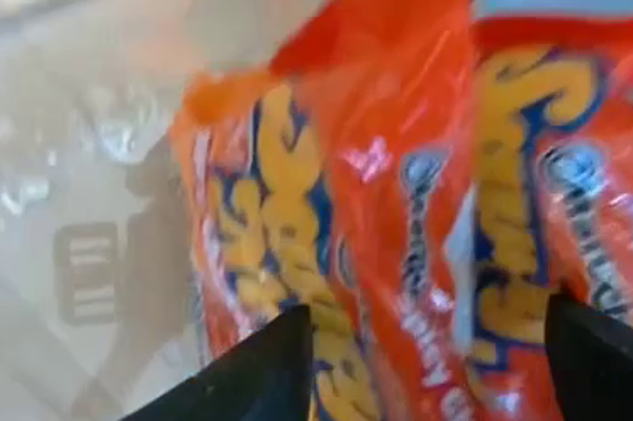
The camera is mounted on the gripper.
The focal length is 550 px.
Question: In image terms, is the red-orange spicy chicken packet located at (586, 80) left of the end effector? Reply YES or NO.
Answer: NO

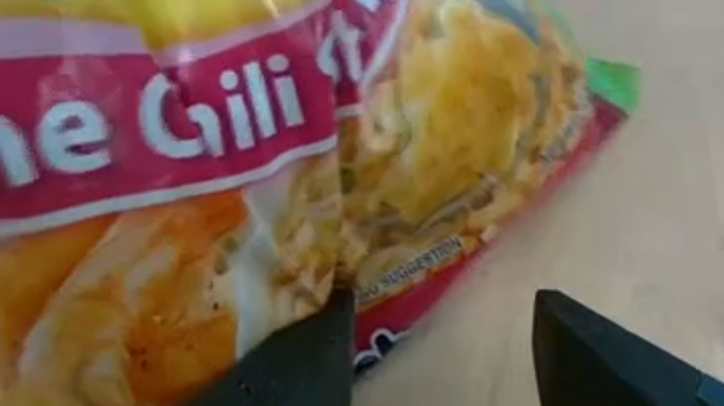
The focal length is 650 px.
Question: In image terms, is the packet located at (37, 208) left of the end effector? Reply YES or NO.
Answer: YES

